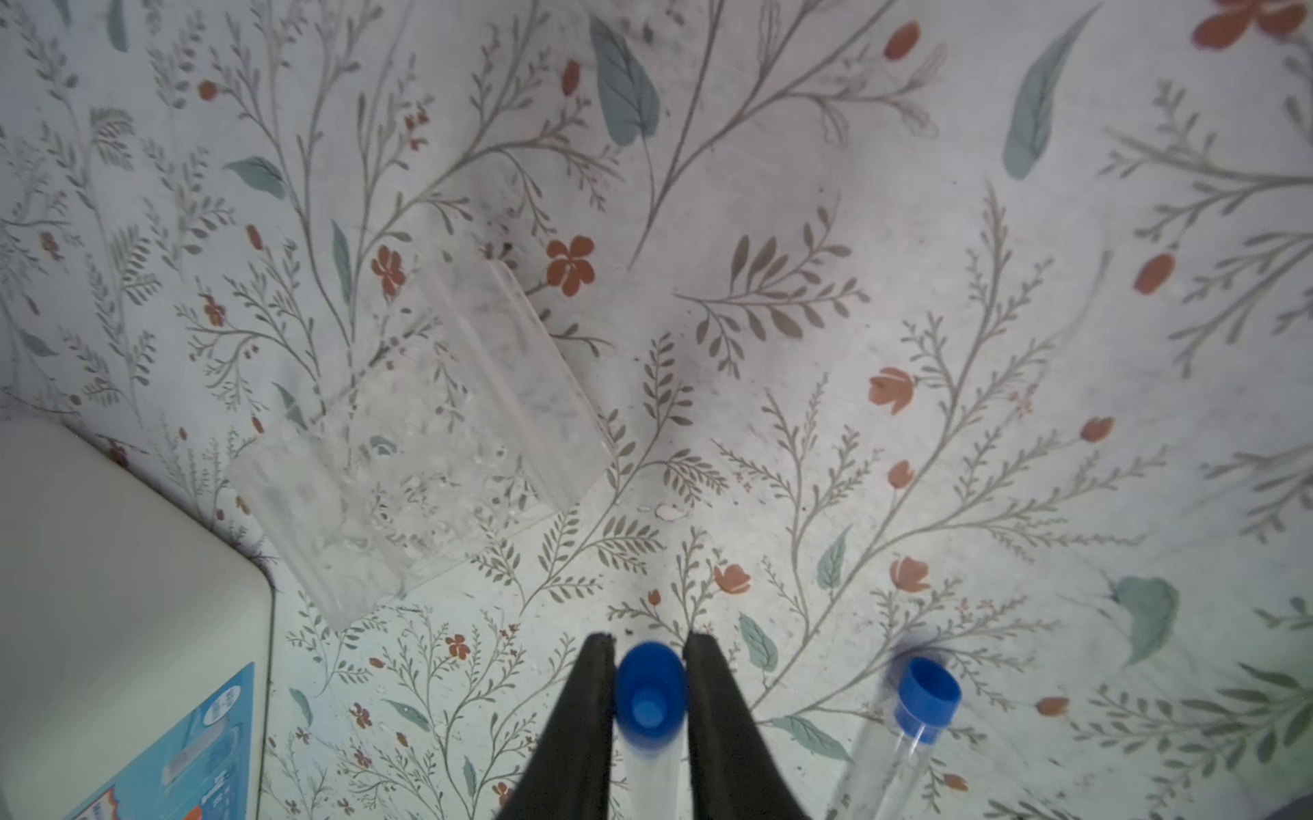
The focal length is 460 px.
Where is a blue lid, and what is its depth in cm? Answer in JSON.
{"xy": [650, 676], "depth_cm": 7.8}
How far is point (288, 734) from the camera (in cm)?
29.8
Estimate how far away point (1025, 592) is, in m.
0.14
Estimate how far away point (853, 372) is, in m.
0.13
